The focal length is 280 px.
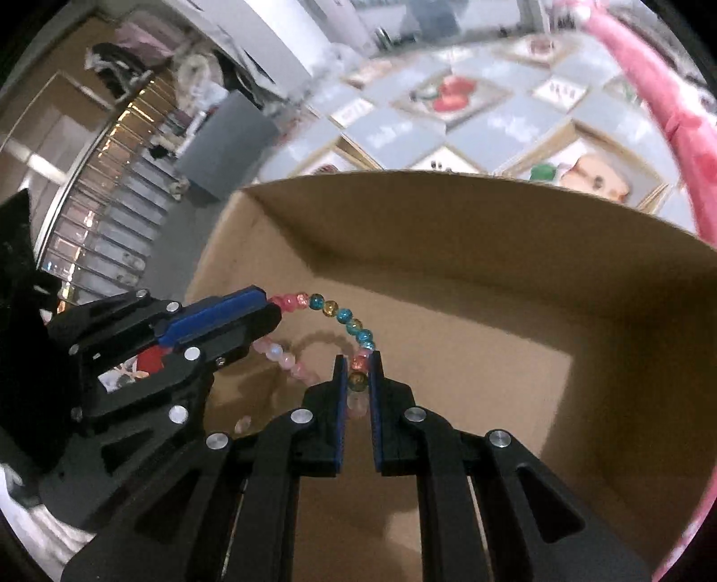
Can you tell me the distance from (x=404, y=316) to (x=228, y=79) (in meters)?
2.017

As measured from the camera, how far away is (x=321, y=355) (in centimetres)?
23.1

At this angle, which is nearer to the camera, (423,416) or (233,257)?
(423,416)

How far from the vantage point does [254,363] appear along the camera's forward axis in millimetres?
222

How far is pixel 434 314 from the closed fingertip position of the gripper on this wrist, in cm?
9.1

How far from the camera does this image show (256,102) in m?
1.496

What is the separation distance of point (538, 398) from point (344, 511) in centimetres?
17.4

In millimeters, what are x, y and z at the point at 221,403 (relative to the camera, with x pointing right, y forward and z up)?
(-111, 197, -89)

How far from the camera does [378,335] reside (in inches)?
8.30

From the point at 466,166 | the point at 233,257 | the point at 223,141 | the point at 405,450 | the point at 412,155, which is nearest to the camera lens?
the point at 405,450

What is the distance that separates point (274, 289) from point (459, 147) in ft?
0.753

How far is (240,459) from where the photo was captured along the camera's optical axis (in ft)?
0.216

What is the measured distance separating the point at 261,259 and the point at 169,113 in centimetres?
272.4

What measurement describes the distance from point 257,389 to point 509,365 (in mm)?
208

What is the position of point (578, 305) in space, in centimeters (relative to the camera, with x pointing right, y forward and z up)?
(15.3, 14.1, -0.6)

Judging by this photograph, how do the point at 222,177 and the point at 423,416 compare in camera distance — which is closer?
the point at 423,416

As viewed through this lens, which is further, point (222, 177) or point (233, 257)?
point (222, 177)

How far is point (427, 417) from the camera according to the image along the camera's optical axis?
0.253 ft

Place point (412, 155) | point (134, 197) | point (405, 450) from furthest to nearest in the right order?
point (134, 197)
point (412, 155)
point (405, 450)

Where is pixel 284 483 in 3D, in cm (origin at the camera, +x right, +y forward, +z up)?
(-1.7, 5.3, -4.5)

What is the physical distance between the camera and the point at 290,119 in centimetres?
141.8

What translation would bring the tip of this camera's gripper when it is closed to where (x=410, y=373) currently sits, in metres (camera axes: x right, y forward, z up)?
(0.039, 0.061, -0.019)

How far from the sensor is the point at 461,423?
16.2 cm

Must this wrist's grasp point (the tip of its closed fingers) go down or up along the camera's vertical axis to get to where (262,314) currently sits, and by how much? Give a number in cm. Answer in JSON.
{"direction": "up", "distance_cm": 2.8}

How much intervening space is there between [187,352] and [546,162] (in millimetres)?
302

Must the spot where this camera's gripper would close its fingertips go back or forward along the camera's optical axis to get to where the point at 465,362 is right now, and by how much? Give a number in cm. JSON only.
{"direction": "forward", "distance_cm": 4.5}

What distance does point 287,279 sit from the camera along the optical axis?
0.797ft
